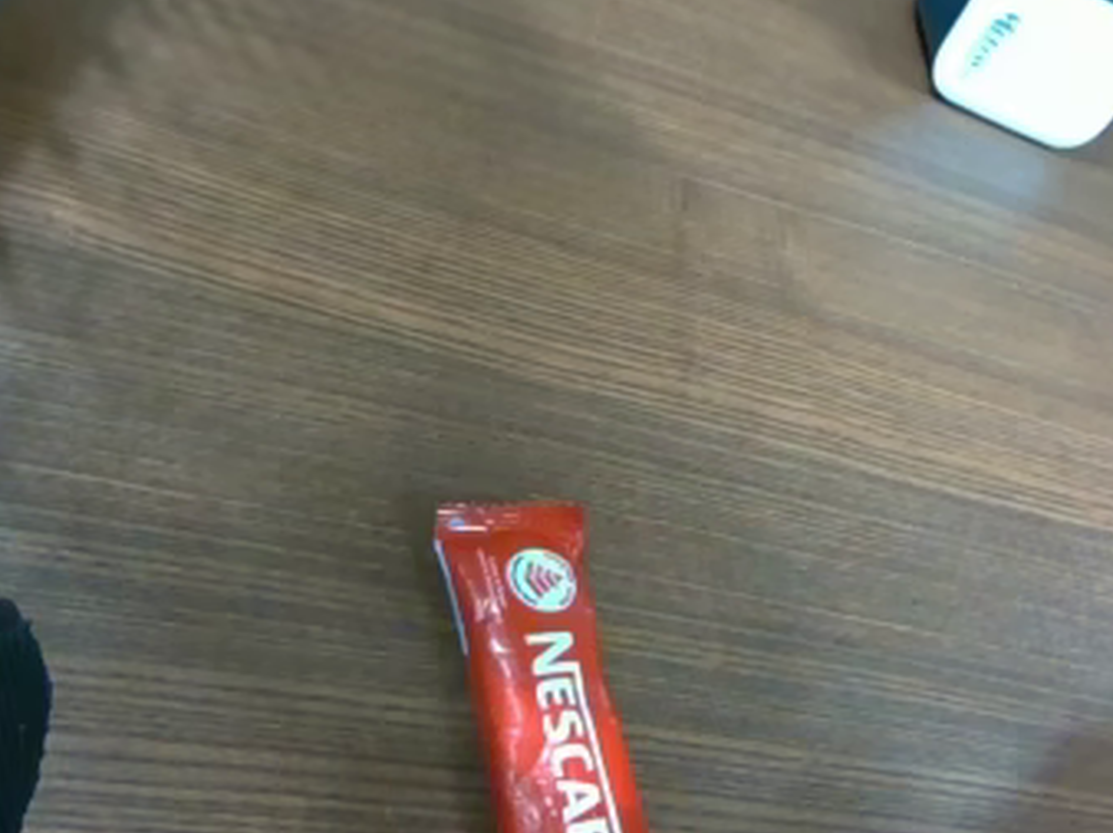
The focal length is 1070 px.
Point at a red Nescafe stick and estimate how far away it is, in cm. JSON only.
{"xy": [505, 541], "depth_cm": 22.2}
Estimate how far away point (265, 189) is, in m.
0.277
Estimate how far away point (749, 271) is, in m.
0.335
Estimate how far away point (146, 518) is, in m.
0.207
